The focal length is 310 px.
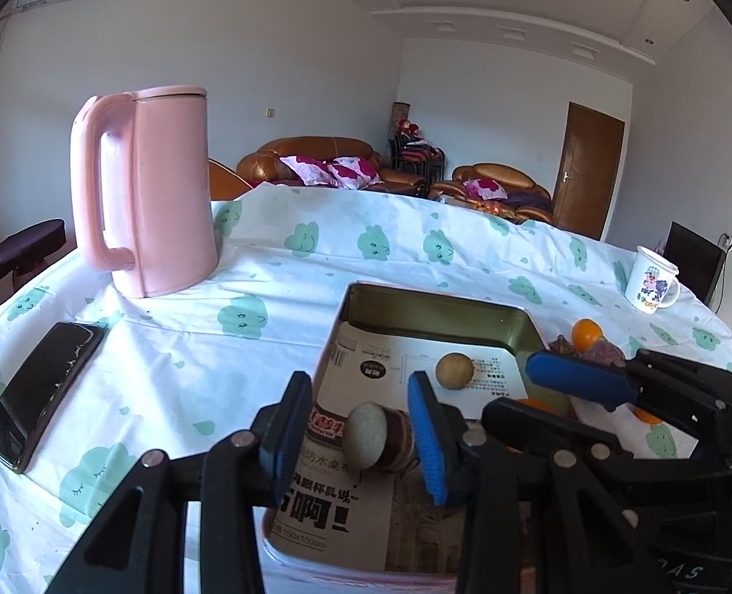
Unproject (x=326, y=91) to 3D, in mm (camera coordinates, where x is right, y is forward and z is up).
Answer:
(-436, 2901, 2315)

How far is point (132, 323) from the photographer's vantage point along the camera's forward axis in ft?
0.702

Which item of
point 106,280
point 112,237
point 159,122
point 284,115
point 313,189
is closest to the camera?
point 159,122

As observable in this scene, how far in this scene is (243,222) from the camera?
394mm

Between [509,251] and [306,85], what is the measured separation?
10.469ft

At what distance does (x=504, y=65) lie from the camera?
10.256ft

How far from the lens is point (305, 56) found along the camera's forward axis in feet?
8.038

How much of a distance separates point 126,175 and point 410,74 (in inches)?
197.35

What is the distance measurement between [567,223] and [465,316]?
14.660 feet

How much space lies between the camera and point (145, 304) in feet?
0.831

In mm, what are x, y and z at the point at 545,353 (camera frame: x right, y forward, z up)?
(85, 126, -26)

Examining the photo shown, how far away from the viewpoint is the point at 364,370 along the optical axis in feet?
0.708

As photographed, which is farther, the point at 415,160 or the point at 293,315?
the point at 415,160

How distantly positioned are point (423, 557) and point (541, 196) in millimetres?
3941

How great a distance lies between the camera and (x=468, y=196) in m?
3.267

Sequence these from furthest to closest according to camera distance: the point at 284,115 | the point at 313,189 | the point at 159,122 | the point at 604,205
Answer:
the point at 604,205
the point at 284,115
the point at 313,189
the point at 159,122

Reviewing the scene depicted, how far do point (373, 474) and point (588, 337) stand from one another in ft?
0.819

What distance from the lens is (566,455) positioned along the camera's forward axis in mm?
63

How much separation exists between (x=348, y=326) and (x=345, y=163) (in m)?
2.965

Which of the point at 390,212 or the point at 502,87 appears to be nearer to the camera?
the point at 390,212

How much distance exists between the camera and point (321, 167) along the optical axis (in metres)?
2.440

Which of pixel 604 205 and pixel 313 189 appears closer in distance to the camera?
pixel 313 189

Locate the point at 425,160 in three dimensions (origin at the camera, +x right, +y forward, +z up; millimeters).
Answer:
(795, 3806, 1826)
